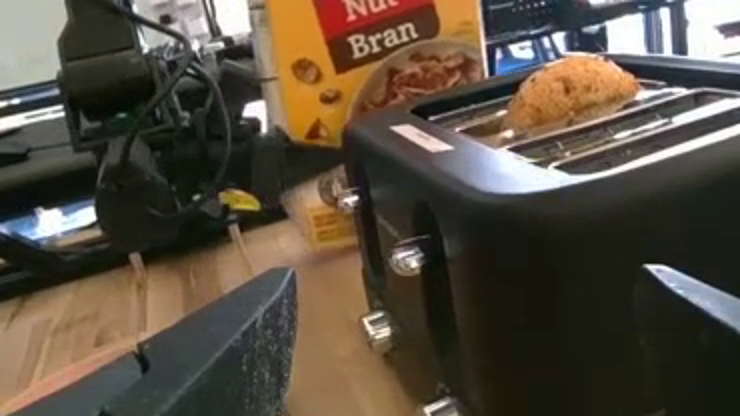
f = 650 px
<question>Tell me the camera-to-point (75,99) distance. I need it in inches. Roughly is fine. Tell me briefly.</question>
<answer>20 inches.</answer>
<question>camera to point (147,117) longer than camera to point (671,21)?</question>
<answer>no</answer>
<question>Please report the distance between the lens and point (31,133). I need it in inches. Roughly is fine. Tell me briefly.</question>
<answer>Depth: 50 inches.</answer>
